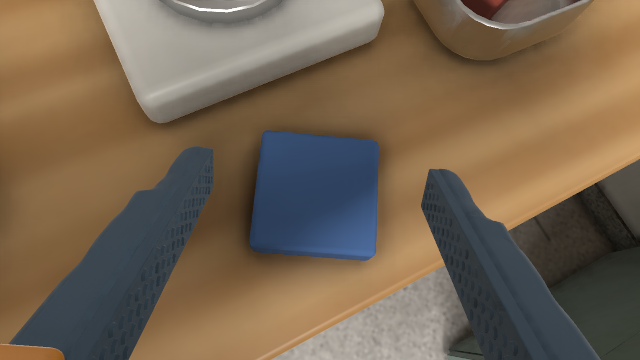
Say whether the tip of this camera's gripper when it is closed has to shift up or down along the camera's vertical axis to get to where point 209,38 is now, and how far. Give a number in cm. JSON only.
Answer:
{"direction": "up", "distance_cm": 7.0}

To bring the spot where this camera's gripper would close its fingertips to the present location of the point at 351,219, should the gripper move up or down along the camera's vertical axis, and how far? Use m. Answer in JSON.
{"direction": "down", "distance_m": 0.020}

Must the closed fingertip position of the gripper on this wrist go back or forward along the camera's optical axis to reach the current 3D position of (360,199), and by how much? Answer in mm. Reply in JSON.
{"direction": "forward", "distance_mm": 44}

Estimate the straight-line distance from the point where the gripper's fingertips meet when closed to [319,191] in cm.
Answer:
4.4

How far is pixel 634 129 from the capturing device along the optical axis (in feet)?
0.849

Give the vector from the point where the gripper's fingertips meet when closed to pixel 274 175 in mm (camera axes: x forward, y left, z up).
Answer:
(44, 22, 1)

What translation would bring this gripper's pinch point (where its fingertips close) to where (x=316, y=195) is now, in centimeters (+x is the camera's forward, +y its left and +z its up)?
(4.3, 0.2, -0.8)

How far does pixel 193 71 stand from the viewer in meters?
0.213

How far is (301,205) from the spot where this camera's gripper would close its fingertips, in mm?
44

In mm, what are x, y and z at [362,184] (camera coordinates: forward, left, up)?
(215, -21, -2)

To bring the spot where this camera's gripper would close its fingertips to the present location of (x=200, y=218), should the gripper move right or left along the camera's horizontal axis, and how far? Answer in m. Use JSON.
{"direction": "left", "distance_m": 0.060}

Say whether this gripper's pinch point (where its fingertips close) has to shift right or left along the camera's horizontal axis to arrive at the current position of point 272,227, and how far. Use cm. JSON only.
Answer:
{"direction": "left", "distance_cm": 2.2}

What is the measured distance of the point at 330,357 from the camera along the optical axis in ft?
3.372

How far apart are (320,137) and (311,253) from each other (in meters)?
0.058

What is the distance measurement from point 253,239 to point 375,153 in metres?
0.074

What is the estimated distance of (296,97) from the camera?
247mm

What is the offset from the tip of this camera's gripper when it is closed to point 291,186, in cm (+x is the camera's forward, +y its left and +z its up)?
(4.3, 1.4, -0.4)

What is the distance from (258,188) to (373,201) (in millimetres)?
56

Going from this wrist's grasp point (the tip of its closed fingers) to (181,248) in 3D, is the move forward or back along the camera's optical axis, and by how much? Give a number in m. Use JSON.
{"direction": "back", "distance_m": 0.038}

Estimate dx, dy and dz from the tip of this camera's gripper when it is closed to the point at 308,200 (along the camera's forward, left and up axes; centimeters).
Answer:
(4.2, 0.6, -1.1)
